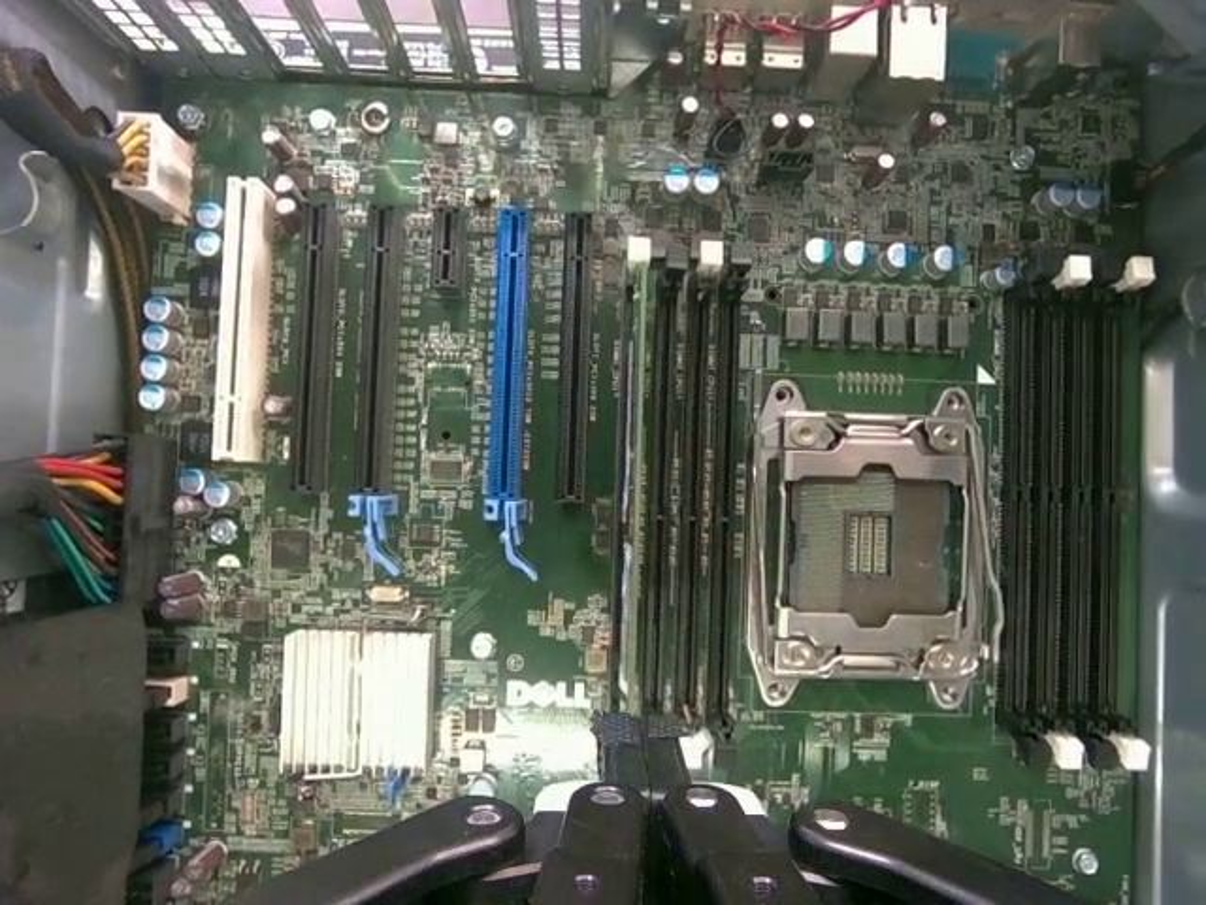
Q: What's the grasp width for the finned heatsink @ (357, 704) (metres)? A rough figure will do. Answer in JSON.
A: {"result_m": 0.05}
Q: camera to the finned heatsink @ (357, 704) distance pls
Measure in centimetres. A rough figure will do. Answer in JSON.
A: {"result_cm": 23}
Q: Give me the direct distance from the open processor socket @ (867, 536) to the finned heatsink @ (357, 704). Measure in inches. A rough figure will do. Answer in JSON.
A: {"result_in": 7}
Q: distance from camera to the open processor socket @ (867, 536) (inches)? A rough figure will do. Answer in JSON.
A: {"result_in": 9}
